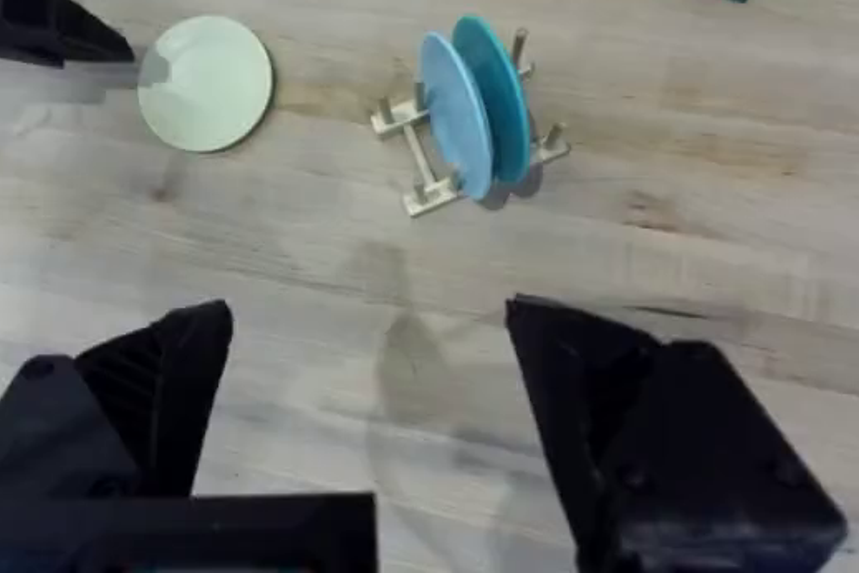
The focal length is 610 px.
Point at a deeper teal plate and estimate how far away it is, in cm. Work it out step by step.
Position in the image: (477, 43)
Opposite edges: (473, 17), (521, 178)
Size in pixels = √((521 - 473)² + (178 - 17)²) = 168 px
Real size ≈ 10.2 cm
Distance from the camera = focal length × real size / size in pixels = 610 × 10.2 / 168 = 37.0 cm
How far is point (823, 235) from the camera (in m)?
0.429
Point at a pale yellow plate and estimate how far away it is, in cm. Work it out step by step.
Position in the image: (204, 91)
Opposite edges: (206, 17), (206, 151)
Size in pixels = 151 - 17 = 134 px
Real size ≈ 11.4 cm
Distance from the camera = focal length × real size / size in pixels = 610 × 11.4 / 134 = 51.9 cm
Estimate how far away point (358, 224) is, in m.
0.475
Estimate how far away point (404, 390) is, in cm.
45.8
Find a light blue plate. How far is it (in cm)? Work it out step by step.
Position in the image: (454, 103)
Opposite edges: (437, 33), (478, 197)
Size in pixels = √((478 - 437)² + (197 - 33)²) = 169 px
Real size ≈ 10.8 cm
Distance from the camera = focal length × real size / size in pixels = 610 × 10.8 / 169 = 39.0 cm
